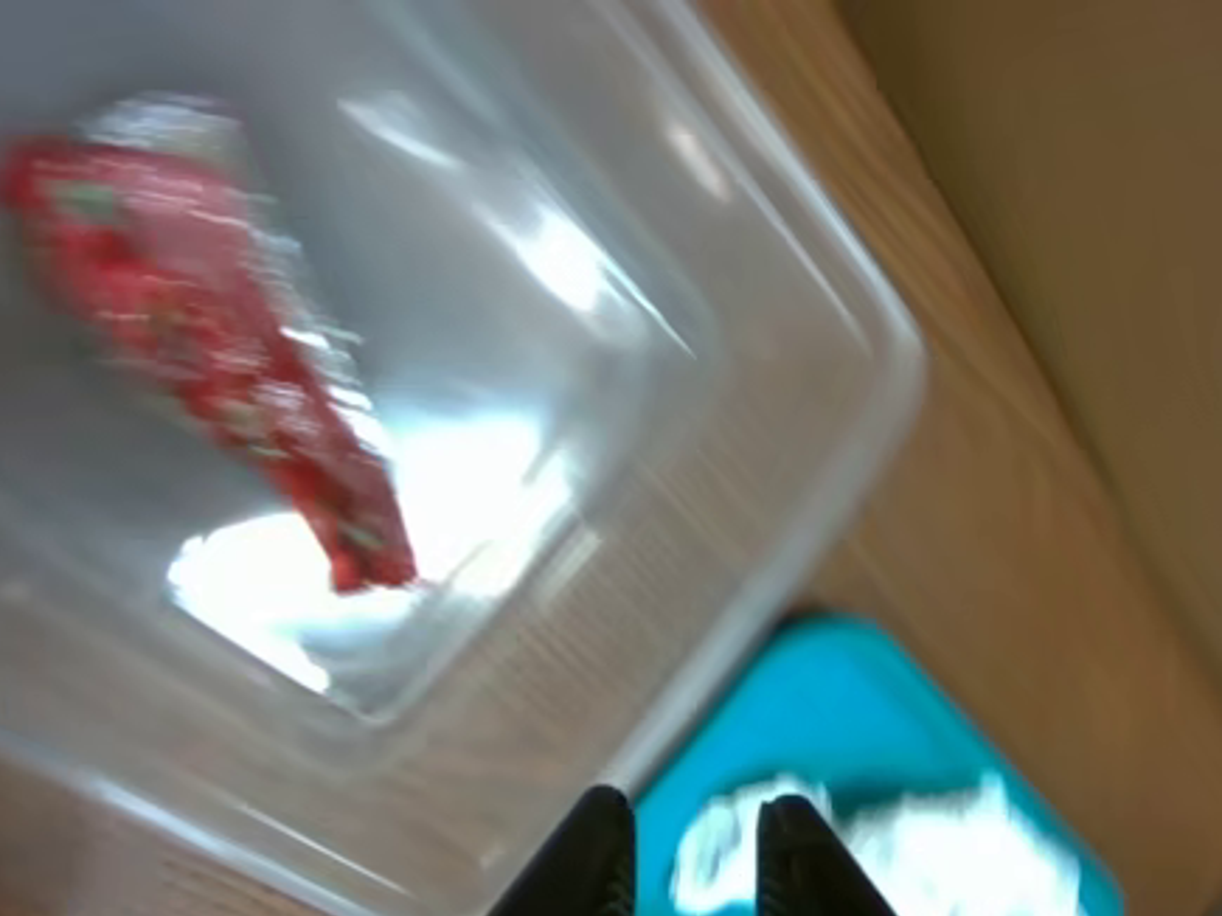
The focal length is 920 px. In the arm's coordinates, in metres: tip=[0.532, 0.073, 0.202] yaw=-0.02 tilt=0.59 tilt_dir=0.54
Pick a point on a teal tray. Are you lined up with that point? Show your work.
Teal tray: pixel (838, 715)
Spot straight below the gripper: (373, 545)
Error right in the image ~ 0.183 m
Error up in the image ~ -0.091 m
Image right, in the arm's axes = (cos(yaw), sin(yaw)) = (cos(-0.02), sin(-0.02)) = (1.000, -0.020)
Image up, in the arm's axes = (-sin(yaw), cos(yaw)) = (0.020, 1.000)
Move = error right * image right + error up * image up = 0.183 * (1.000, -0.020) + (-0.091) * (0.020, 1.000) = (0.181, -0.095) m
Target = tip + move = (0.532, 0.073) + (0.181, -0.095) = (0.713, -0.022) m
Distance to move = sqrt(0.181**2 + (-0.095)**2) = 0.204 m
Lined up (within 0.02 m)? 0.204 >= 0.02, so no
